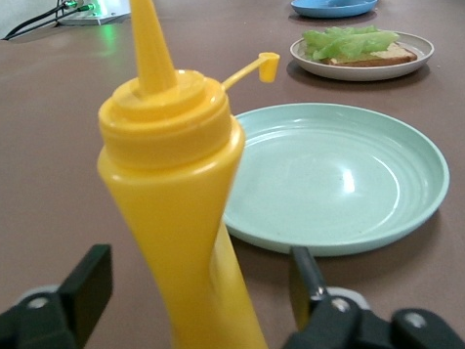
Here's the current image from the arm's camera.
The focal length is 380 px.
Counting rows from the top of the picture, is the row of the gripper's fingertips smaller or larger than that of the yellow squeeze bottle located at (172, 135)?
larger

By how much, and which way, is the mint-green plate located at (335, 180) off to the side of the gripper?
9.8 cm right

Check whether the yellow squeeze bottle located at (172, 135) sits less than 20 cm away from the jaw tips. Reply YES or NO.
YES

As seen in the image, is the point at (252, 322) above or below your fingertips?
below

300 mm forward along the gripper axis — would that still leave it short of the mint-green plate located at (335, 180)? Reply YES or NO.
NO

